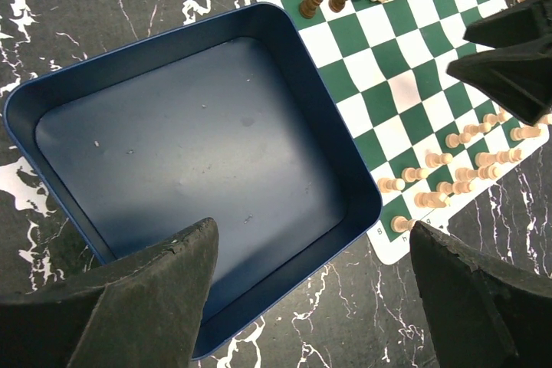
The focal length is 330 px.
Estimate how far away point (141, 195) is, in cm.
23.9
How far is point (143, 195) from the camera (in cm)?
24.0
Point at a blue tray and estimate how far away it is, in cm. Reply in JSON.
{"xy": [182, 130], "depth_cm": 25.3}
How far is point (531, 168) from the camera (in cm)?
44.5
